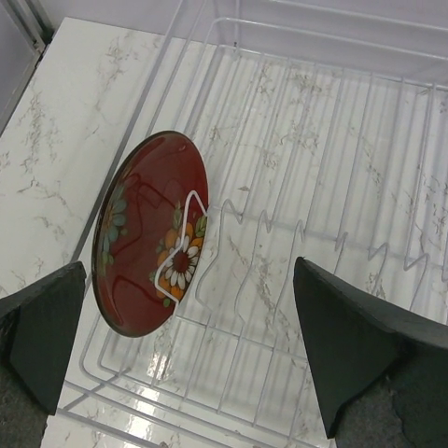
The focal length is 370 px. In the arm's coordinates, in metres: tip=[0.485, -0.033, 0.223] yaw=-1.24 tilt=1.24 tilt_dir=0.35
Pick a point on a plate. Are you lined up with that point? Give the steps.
Plate: pixel (142, 214)
Spot straight below the gripper: (208, 323)
Error right in the picture ~ -0.041 m
Error up in the picture ~ 0.066 m
Picture right, in the arm's axes = (cos(yaw), sin(yaw)) = (cos(-1.24), sin(-1.24)) = (0.325, -0.946)
Picture up, in the arm's axes = (-sin(yaw), cos(yaw)) = (0.946, 0.325)
Move = error right * picture right + error up * picture up = -0.041 * (0.325, -0.946) + 0.066 * (0.946, 0.325) = (0.049, 0.060) m
Goal = tip + move = (0.485, -0.033) + (0.049, 0.060) = (0.534, 0.027) m
Distance to move = sqrt(0.049**2 + 0.060**2) = 0.077 m
Lined up (within 0.02 m)? 0.077 >= 0.02, so no
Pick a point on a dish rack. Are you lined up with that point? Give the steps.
Dish rack: pixel (332, 121)
Spot straight below the gripper: (208, 323)
Error right in the picture ~ 0.139 m
Error up in the picture ~ 0.208 m
Picture right, in the arm's axes = (cos(yaw), sin(yaw)) = (cos(-1.24), sin(-1.24)) = (0.325, -0.946)
Picture up, in the arm's axes = (-sin(yaw), cos(yaw)) = (0.946, 0.325)
Move = error right * picture right + error up * picture up = 0.139 * (0.325, -0.946) + 0.208 * (0.946, 0.325) = (0.242, -0.064) m
Goal = tip + move = (0.485, -0.033) + (0.242, -0.064) = (0.727, -0.097) m
Distance to move = sqrt(0.242**2 + (-0.064)**2) = 0.250 m
Lined up (within 0.02 m)? 0.250 >= 0.02, so no
